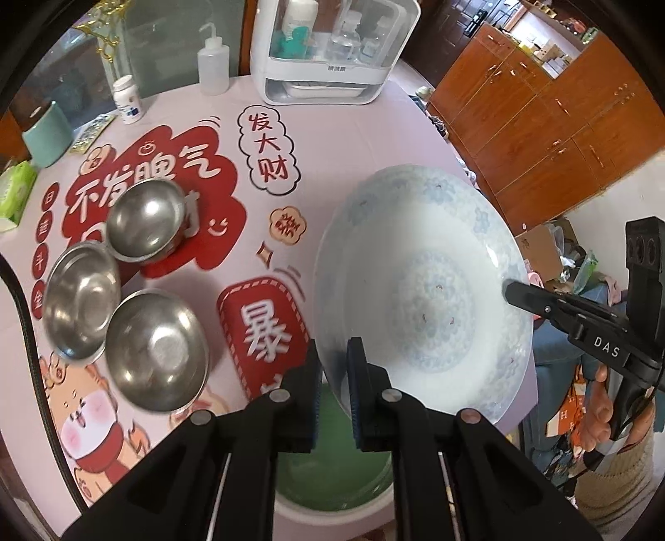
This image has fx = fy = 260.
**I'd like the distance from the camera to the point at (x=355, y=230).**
13.8 centimetres

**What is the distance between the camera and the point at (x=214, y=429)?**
6.1 centimetres

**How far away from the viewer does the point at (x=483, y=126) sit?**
135.8 centimetres

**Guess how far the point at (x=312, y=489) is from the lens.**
23.9 centimetres

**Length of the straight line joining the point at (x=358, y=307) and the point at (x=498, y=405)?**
13.2 centimetres

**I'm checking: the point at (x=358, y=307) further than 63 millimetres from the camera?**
Yes

